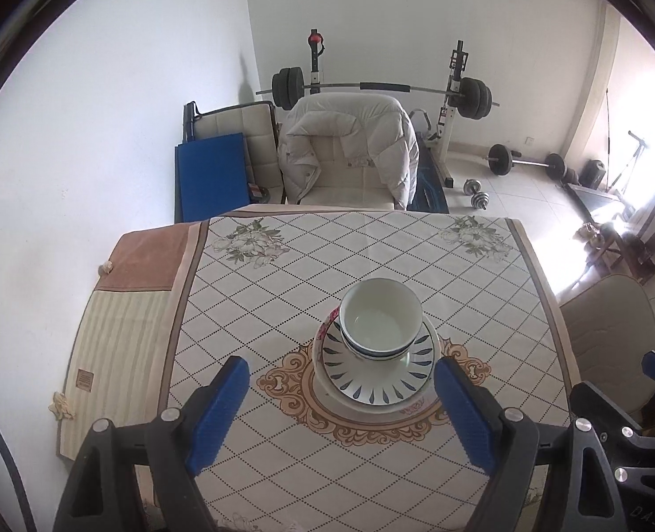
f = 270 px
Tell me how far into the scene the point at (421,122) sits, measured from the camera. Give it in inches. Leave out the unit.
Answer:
73.3
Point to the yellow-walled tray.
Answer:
Yellow-walled tray not visible
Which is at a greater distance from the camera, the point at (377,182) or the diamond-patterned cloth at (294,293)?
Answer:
point at (377,182)
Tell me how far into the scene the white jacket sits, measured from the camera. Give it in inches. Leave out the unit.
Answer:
39.9
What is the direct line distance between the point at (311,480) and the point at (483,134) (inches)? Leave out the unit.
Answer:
103.6
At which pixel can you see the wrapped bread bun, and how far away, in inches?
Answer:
Not in this picture
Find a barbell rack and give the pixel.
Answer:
(382,87)
